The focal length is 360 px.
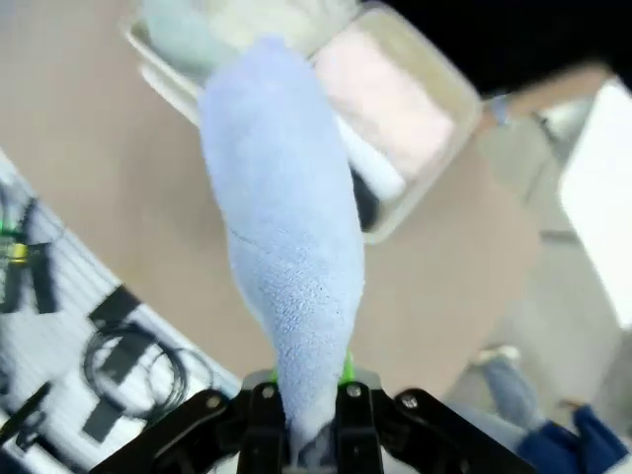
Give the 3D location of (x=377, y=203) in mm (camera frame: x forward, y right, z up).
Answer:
(526, 90, 60)

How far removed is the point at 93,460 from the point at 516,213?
1.121 meters

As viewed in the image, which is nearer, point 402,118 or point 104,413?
point 402,118

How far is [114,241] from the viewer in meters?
0.505

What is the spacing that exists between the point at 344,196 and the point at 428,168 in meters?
0.375

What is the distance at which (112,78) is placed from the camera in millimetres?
482

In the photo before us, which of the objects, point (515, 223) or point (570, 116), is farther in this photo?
point (570, 116)

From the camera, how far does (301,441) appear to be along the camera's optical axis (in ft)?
0.295

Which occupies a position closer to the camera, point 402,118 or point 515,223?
point 402,118

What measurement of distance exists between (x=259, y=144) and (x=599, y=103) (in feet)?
3.582

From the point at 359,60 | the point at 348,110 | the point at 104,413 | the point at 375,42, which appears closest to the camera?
the point at 359,60

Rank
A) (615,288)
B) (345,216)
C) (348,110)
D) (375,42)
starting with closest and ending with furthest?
(345,216), (348,110), (375,42), (615,288)

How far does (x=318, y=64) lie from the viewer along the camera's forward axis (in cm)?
41.8

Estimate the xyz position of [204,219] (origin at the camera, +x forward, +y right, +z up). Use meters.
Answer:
(0.534, -0.172, 0.037)

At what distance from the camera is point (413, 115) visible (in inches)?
17.61

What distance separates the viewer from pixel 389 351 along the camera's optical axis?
2.015 ft

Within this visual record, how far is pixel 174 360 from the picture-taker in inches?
26.35

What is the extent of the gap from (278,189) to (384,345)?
0.539m

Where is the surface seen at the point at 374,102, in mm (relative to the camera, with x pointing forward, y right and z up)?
(437, 75, 184)

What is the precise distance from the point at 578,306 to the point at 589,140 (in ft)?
5.762

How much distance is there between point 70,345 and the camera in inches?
24.66

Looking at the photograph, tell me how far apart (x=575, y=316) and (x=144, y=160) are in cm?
255.8

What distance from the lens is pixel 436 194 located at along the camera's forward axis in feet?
2.003
